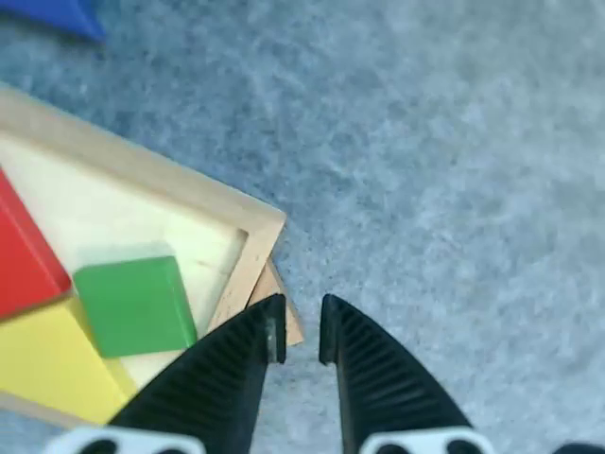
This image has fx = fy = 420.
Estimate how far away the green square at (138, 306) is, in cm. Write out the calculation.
True span ≈ 3.5 cm
Endpoints: (86, 313), (186, 300)
Apparent span = sqrt((186 - 86)^2 + (313 - 300)^2) = 101 px
Distance from the camera = focal length * true span / apparent span = 420 * 3.5 / 101 = 14.6 cm
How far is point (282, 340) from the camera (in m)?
0.115
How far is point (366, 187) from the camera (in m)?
0.147
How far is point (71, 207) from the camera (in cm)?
14.8
